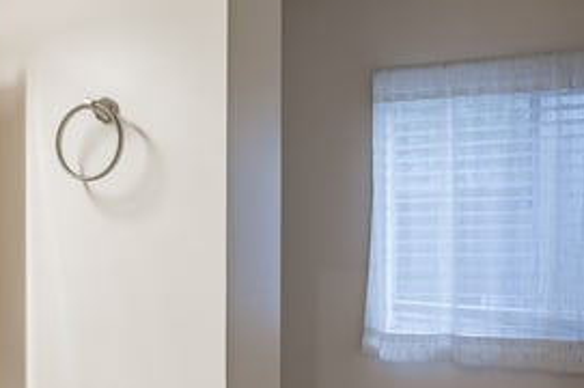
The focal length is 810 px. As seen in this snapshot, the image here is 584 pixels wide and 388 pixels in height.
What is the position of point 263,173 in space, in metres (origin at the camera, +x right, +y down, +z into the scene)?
(-0.07, -0.05, 1.92)

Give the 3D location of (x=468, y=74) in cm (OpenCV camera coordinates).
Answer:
(57, -39, 285)

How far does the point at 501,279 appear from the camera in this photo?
9.16 feet

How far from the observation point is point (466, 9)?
9.50ft

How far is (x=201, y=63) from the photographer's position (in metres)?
1.72

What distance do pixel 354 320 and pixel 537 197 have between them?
0.72 m

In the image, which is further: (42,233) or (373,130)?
(373,130)

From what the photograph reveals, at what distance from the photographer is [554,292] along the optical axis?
2732 millimetres

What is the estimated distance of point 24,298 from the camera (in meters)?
1.85

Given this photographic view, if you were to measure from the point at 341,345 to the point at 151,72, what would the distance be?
1.52m

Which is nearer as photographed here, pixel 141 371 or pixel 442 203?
pixel 141 371

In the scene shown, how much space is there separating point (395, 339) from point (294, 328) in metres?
0.37

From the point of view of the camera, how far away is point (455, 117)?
286 centimetres

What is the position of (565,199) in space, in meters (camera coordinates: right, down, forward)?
(0.84, 0.02, 2.75)

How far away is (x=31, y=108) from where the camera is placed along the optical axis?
6.13ft

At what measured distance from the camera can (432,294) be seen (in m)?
2.85

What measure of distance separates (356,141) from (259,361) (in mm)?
1285

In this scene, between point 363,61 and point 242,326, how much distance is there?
1.47 metres

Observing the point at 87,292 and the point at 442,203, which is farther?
the point at 442,203

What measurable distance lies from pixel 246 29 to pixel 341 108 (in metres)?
1.21

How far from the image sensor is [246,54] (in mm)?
1818
